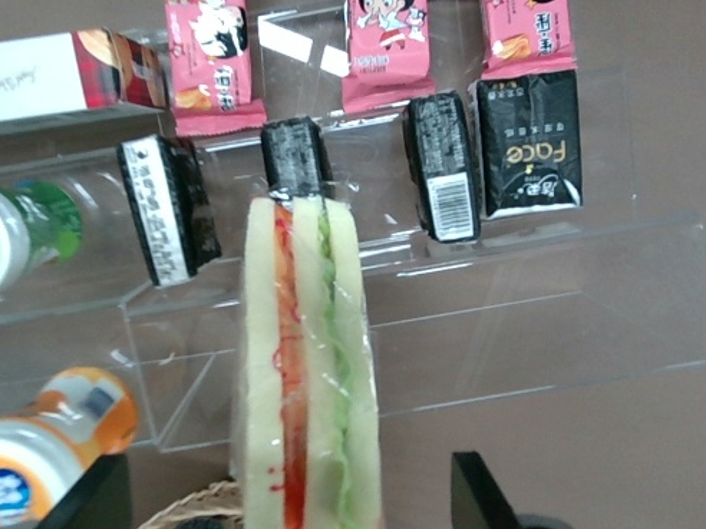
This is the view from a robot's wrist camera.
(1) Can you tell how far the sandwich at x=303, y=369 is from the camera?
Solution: It's 20.8 centimeters away.
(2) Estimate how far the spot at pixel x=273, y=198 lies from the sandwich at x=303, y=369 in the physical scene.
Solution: That's roughly 9.0 centimeters.
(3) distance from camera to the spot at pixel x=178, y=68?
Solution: Its depth is about 33.1 centimeters.
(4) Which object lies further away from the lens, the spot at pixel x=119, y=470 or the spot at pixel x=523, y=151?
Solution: The spot at pixel x=523, y=151 is further away.
